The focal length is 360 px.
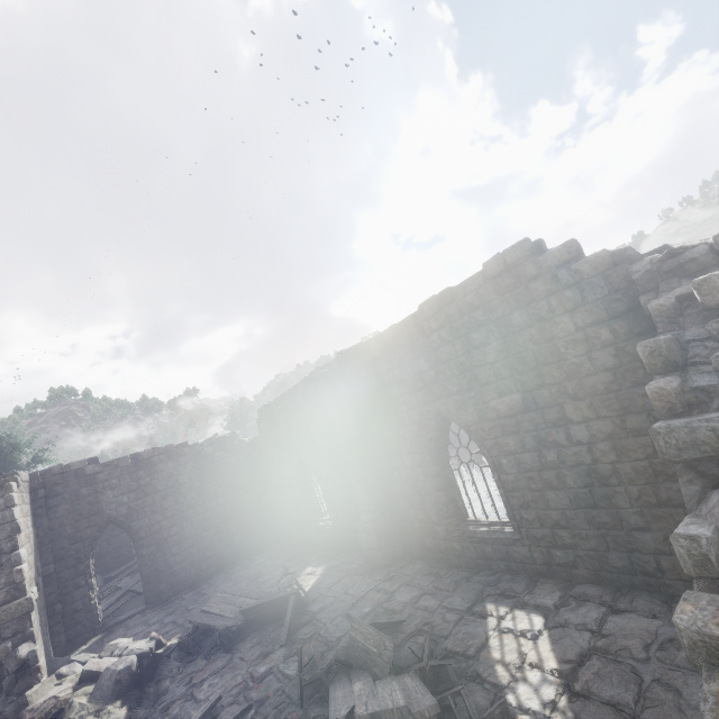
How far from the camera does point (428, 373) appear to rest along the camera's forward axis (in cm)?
963

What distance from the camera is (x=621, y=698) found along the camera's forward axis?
4.86 metres

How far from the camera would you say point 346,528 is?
13.9 meters

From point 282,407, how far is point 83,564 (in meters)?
10.0

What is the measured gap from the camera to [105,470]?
52.6ft

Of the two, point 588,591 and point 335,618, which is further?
point 335,618

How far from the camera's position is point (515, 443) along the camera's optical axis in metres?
8.05

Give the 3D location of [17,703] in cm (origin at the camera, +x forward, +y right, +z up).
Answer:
(835, -795, -800)

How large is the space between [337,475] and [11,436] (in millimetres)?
39355

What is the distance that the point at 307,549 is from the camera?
636 inches

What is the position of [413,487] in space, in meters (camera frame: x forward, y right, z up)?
(10.76, 1.63, -3.82)

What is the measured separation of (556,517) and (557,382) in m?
2.91

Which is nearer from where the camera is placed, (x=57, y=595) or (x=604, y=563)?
(x=604, y=563)

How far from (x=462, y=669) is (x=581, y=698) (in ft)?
6.30

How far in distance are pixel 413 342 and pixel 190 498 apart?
47.3ft

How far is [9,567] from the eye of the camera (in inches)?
399

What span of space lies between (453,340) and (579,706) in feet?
21.6

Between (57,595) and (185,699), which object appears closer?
(185,699)

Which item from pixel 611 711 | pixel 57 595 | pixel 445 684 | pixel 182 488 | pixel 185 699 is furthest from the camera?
pixel 182 488

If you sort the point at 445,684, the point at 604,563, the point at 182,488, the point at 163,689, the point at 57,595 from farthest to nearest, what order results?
the point at 182,488
the point at 57,595
the point at 163,689
the point at 604,563
the point at 445,684

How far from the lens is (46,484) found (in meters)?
14.8

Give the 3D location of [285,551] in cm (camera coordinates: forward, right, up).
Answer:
(1694, -347, -902)

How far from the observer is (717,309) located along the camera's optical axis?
4449 mm
